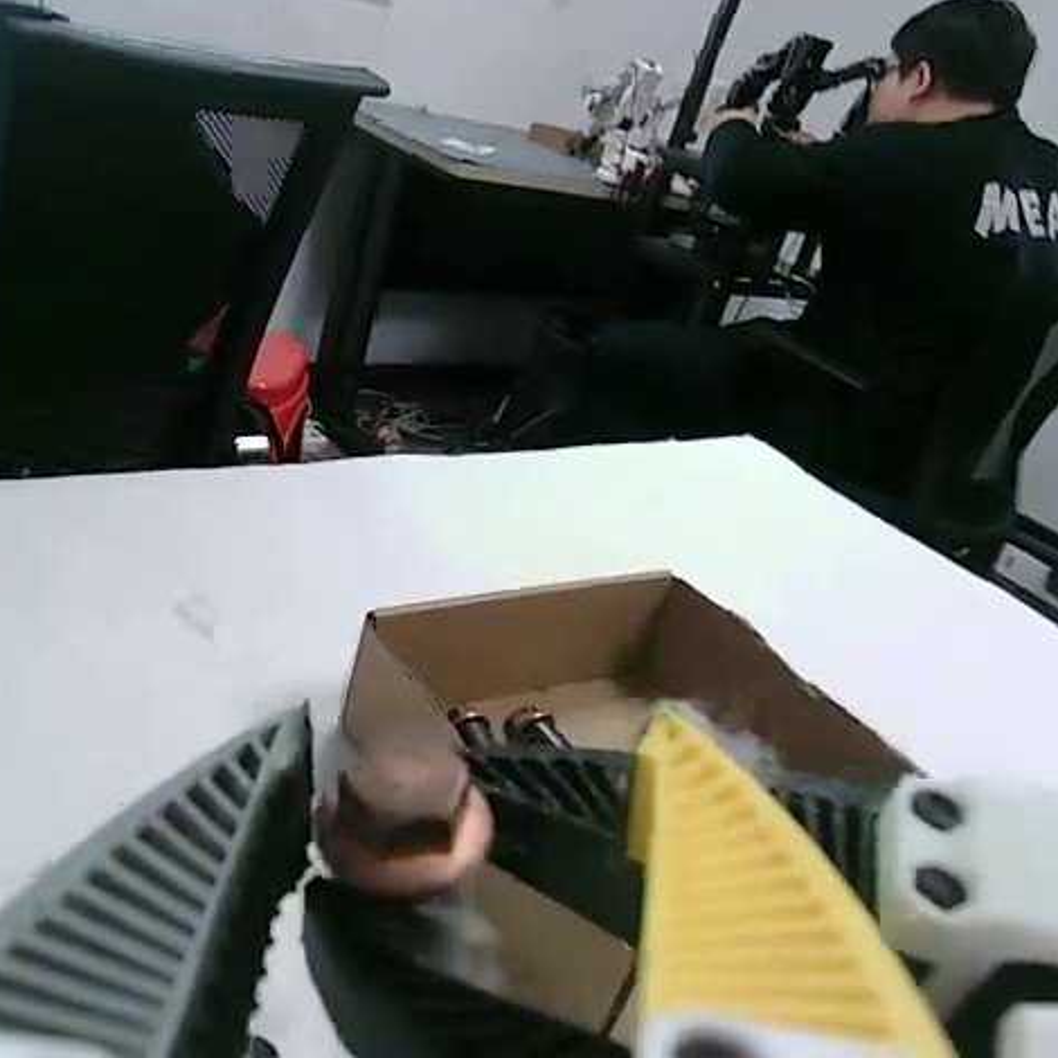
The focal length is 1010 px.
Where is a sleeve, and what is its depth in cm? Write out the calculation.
Position in the image: (773, 181)
Edge pixels: (799, 230), (804, 145)
Size in pixels = √((804 - 799)² + (230 - 145)²) = 85 px
Physical size ≈ 11.7 cm
Distance from the camera = focal length × physical size / size in pixels = 1010 × 11.7 / 85 = 139.0 cm
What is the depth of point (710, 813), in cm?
10.0
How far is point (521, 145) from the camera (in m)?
2.074
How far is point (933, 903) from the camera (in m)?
0.103
